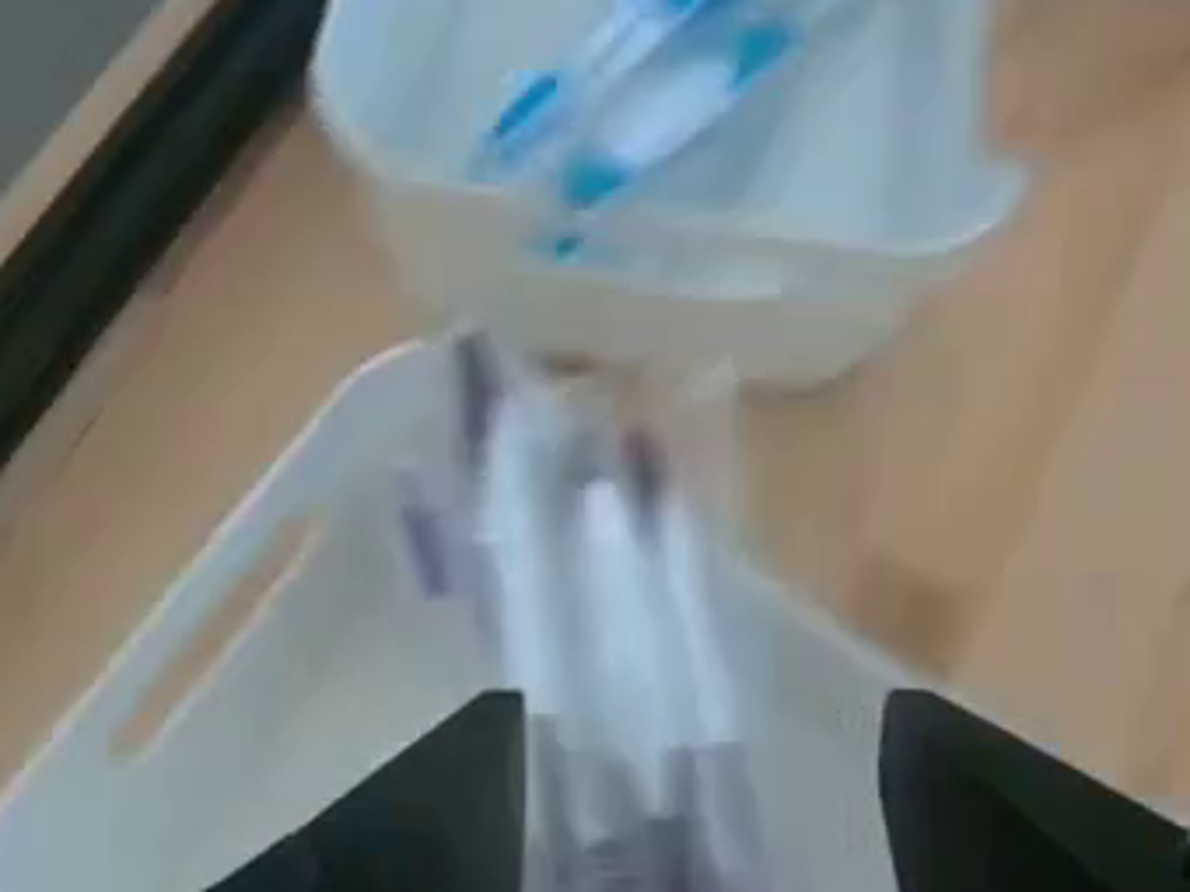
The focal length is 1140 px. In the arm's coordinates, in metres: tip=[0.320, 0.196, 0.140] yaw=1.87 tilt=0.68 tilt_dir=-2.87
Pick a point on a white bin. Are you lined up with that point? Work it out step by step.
White bin: pixel (348, 722)
Going straight down, the gripper lands at: (670, 821)
Offset right in the picture ≈ -0.068 m
Offset up in the picture ≈ 0.026 m
Picture right, in the arm's axes = (cos(yaw), sin(yaw)) = (cos(1.87), sin(1.87)) = (-0.295, 0.956)
Picture up, in the arm's axes = (-sin(yaw), cos(yaw)) = (-0.956, -0.295)
Move = offset right × picture right + offset up × picture up = -0.068 × (-0.295, 0.956) + 0.026 × (-0.956, -0.295) = (-0.005, -0.073) m
Goal = tip + move = (0.320, 0.196) + (-0.005, -0.073) = (0.315, 0.123) m
Distance to move = √((-0.005)² + (-0.073)²) = 0.073 m
Lined up (within 0.02 m)? 0.073 ≥ 0.02, so no
